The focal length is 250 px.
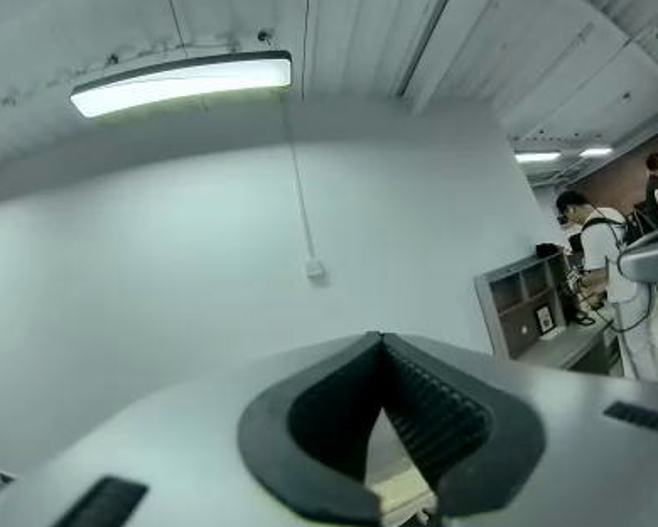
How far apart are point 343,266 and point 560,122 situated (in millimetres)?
3682

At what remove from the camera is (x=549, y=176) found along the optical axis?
12.334 ft

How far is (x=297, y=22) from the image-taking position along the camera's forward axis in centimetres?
101.5

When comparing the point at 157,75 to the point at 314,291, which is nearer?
the point at 157,75

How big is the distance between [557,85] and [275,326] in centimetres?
334.0

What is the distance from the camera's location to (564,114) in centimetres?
205.1

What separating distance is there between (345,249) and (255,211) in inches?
21.72

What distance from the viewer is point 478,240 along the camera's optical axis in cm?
153.8

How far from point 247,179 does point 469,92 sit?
6.587 feet

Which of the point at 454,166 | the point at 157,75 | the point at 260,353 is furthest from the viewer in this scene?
the point at 454,166

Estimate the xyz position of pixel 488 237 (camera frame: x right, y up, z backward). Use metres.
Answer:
(1.103, 0.150, -1.551)

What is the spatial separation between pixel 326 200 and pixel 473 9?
1.443 metres

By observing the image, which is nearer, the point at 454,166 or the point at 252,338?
the point at 252,338

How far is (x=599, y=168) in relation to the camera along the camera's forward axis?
3.484m

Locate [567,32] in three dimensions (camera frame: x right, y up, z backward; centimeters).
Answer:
(183.7, 175.3, -92.1)

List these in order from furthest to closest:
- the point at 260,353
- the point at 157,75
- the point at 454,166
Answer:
the point at 454,166, the point at 260,353, the point at 157,75

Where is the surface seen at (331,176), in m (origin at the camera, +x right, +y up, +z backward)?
(0.006, 0.533, -1.512)

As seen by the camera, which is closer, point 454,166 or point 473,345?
point 473,345

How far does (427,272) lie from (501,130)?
5.184 ft

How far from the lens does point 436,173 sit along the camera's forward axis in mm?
1587

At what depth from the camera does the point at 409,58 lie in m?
1.319

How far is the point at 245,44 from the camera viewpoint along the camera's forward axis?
1.105 m

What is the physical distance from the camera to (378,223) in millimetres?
1491
